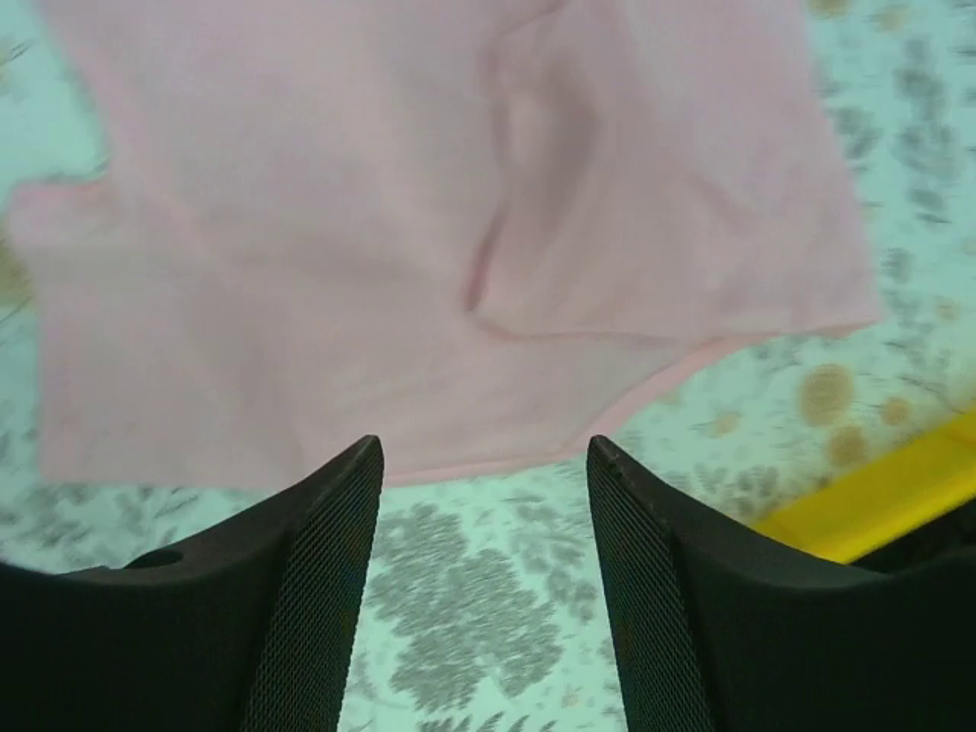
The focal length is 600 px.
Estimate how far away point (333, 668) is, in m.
0.104
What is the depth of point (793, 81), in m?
0.309
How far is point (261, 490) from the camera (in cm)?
31.3
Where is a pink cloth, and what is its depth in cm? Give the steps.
Location: (459, 227)
Edges: (16, 244), (865, 244)
Span in pixels = 865 - 16 = 849 px
Actual span ≈ 43.4 cm
Depth = focal length * actual span / span in pixels = 600 * 43.4 / 849 = 30.7 cm
